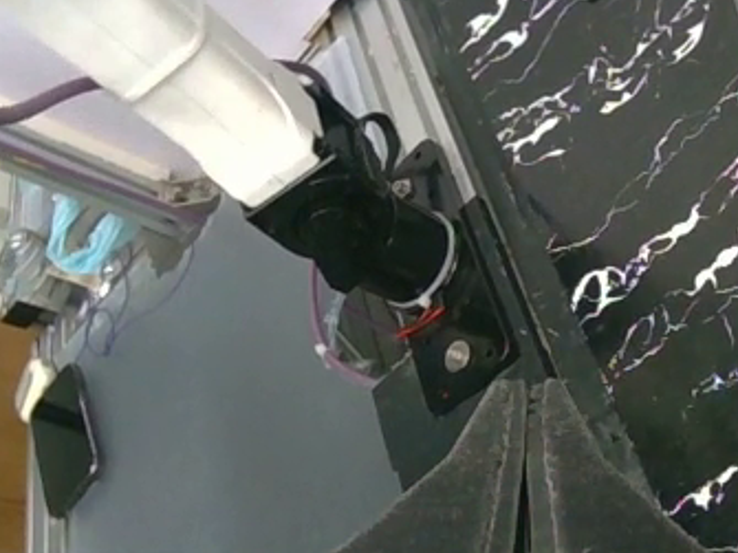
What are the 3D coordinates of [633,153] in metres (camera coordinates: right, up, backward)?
(0.150, 0.070, -0.526)

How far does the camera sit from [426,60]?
2.364ft

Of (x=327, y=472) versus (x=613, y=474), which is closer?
(x=613, y=474)

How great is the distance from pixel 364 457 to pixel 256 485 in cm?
11.6

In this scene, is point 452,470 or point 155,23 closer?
point 452,470

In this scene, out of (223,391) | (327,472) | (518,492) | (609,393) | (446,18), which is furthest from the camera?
(223,391)

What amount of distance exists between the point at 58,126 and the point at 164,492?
0.331 metres

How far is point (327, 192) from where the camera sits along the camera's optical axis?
1.694 feet

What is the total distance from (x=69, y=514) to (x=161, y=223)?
271mm

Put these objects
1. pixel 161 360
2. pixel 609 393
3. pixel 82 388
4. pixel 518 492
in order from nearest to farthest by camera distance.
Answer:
1. pixel 518 492
2. pixel 609 393
3. pixel 161 360
4. pixel 82 388

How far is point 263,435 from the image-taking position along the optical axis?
716 mm

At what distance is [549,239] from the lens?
555mm

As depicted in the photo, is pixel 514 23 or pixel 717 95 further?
pixel 514 23

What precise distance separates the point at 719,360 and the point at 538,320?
12.5cm

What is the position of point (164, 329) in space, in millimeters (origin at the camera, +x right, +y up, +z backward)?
(-177, -47, -894)

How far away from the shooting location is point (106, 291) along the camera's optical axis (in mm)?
1011

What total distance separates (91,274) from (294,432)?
1.291 feet

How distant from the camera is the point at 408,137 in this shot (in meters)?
0.703

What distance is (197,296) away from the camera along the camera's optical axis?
86.7 cm

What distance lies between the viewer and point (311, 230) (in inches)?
20.54

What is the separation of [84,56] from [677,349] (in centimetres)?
30.6

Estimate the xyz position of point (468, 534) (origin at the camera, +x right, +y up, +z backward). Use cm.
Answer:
(0.9, -2.3, -8.5)

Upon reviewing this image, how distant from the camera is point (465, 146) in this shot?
0.644 m
